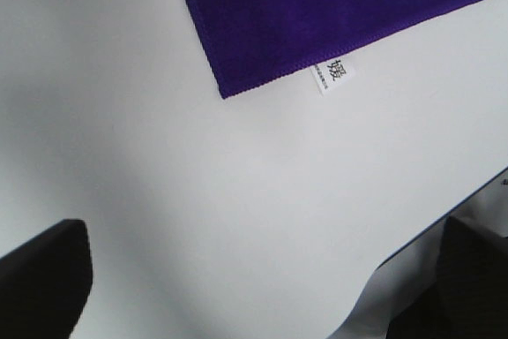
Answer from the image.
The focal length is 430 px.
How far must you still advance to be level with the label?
6.1 in.
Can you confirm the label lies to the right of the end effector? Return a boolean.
True
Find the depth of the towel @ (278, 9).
9.4 in.
